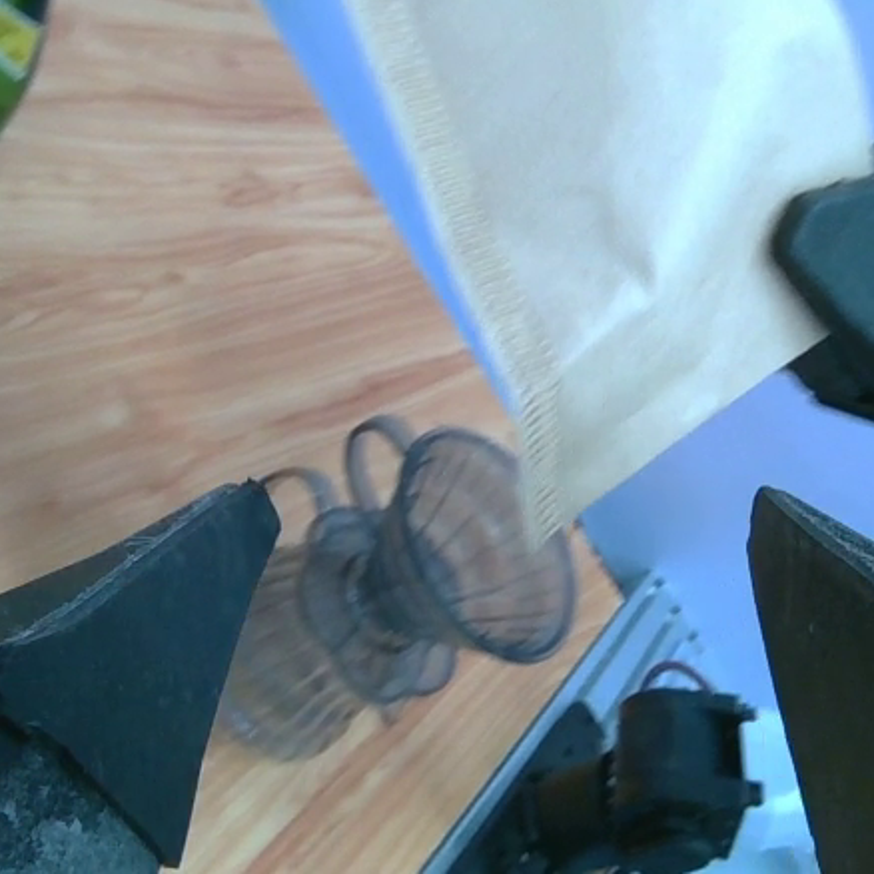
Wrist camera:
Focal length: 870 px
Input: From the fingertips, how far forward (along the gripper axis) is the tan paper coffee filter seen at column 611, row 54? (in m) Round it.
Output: approximately 0.05 m
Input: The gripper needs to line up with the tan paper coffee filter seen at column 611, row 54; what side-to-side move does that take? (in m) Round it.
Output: 0.02 m to the right
